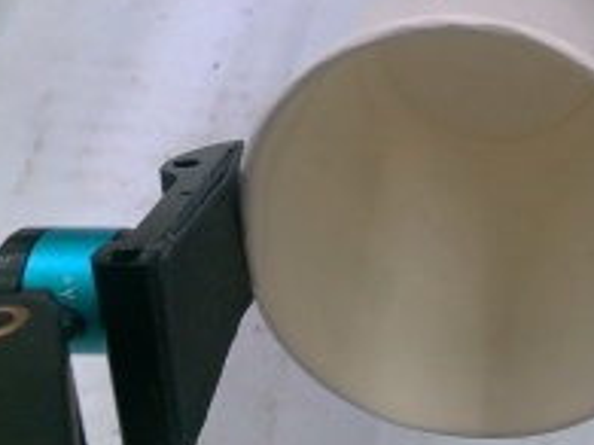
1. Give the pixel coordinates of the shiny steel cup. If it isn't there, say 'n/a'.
n/a
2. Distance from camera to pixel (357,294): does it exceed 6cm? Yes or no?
Yes.
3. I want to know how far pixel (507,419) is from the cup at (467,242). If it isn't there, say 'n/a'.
About 4.2cm.
